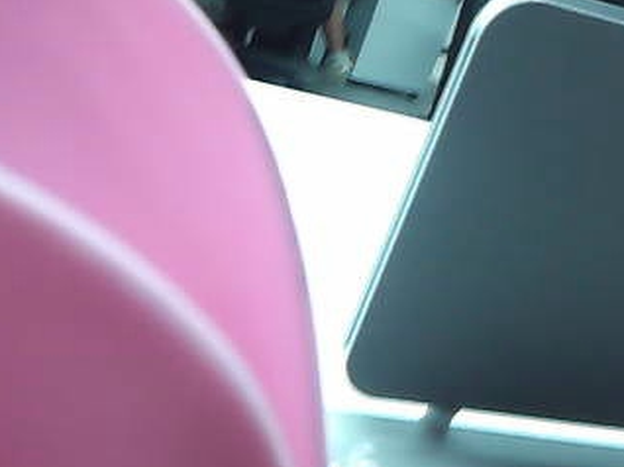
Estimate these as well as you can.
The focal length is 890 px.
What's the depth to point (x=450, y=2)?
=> approximately 3911 mm
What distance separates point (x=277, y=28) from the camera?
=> approximately 3167 mm
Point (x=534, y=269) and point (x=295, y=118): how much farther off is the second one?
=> approximately 564 mm
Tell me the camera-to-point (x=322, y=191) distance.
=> approximately 1046 mm
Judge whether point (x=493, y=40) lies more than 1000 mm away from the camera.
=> nope
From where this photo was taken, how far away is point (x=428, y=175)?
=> approximately 600 mm
